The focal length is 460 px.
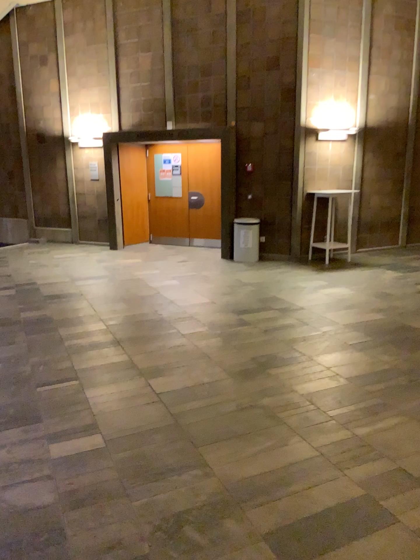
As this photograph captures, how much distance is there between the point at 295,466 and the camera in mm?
2451

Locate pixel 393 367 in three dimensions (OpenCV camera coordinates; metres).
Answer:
(1.46, 0.74, 3.67)

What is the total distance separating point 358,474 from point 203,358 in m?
1.75

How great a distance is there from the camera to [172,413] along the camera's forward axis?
301cm

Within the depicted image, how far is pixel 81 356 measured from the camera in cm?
393

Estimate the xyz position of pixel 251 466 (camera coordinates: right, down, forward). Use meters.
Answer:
(0.22, 1.02, 2.46)

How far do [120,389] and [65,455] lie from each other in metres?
0.81

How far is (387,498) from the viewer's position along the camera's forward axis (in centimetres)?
220

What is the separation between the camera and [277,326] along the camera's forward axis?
463 centimetres

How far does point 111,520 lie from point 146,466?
41 centimetres

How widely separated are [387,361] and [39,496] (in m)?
2.77

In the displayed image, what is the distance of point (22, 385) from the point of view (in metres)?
3.42

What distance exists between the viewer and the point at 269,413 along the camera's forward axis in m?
3.00

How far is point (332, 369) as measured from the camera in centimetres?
364

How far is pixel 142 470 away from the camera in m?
2.43

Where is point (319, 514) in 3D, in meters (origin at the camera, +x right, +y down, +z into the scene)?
(0.50, 1.09, 2.11)

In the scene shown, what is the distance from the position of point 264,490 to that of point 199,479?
334mm
